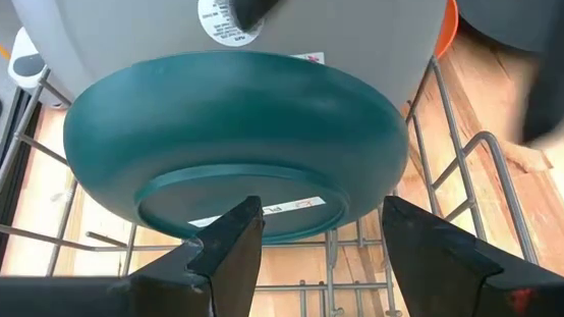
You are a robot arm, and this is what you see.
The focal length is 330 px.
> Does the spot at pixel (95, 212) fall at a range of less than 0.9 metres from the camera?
Yes
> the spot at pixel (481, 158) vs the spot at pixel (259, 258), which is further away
The spot at pixel (481, 158)
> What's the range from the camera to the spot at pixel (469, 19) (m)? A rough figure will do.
0.35 metres
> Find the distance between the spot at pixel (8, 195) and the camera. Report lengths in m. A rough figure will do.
0.37 metres
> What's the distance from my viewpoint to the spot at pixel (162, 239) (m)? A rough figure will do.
0.32 metres
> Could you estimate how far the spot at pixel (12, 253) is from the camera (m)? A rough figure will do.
0.35 metres
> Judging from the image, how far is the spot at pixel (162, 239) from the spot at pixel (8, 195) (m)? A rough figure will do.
0.19 metres
